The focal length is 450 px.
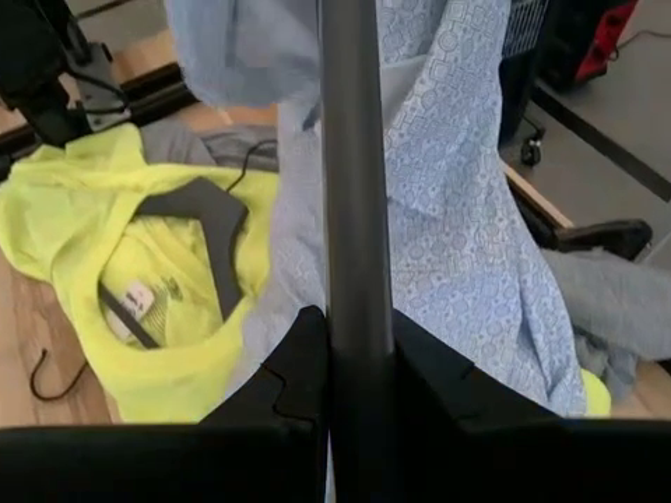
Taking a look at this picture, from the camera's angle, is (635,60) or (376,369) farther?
(635,60)

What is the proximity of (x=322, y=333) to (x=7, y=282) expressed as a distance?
1.603 ft

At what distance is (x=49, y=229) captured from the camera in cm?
43.2

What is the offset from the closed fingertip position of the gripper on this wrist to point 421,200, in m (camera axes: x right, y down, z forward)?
(0.029, -0.039, 0.074)

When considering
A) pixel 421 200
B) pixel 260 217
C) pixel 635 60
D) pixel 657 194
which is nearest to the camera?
pixel 421 200

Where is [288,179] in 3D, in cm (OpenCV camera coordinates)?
(-2.1, -3.2, 20.4)

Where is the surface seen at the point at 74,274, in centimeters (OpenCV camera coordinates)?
(-24.3, 2.2, 40.7)

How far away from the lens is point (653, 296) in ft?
1.171

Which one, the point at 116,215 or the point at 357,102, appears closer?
the point at 357,102

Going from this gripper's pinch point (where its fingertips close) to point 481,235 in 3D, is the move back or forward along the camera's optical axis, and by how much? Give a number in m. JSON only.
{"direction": "forward", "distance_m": 0.079}

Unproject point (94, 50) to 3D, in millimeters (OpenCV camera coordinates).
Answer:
(-339, -282, 614)

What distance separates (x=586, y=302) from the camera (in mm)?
354

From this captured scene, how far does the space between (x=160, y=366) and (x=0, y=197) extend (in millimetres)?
286

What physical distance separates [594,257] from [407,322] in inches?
13.64

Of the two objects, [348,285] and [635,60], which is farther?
[635,60]

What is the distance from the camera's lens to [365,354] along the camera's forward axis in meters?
0.082

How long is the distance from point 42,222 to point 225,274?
0.213 metres

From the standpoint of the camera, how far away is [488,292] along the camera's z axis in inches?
7.48

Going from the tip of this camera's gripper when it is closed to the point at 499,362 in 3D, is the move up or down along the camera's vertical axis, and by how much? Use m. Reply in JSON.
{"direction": "down", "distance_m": 0.028}

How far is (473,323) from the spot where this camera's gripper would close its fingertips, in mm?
97

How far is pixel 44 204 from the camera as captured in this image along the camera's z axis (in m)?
0.450

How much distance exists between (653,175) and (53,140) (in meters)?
1.617

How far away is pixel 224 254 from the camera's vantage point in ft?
1.306

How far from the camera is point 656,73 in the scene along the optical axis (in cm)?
168.8

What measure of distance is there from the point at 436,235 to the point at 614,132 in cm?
167.2

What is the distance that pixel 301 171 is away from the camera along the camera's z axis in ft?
0.651

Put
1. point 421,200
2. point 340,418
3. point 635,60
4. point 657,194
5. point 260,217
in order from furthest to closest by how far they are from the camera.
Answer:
1. point 635,60
2. point 657,194
3. point 260,217
4. point 421,200
5. point 340,418
